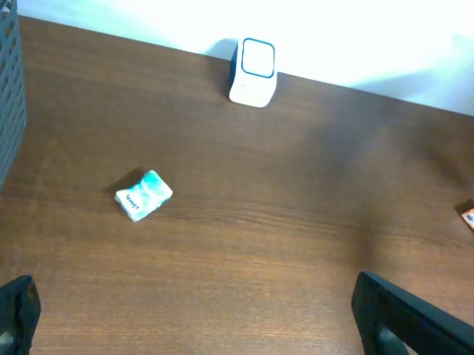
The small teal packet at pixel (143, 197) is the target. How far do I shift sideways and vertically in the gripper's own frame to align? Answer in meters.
Left by 0.083 m; down by 0.168 m.
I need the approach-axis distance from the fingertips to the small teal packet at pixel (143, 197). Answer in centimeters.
35.2 cm.
